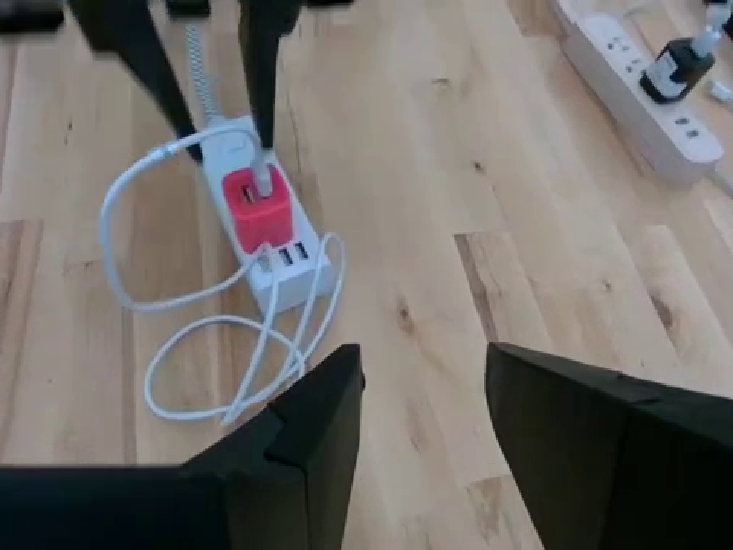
What would the camera-frame (x right, y down, z forward) coordinates of the red charger be, in millimetres, if you shifted the origin to the gripper's fingertips?
(-73, -54, 163)
In millimetres, what is the displacement from the camera's optical center to the short white power strip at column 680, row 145? Use the axes x right, y down, z forward.
(240, -103, 386)
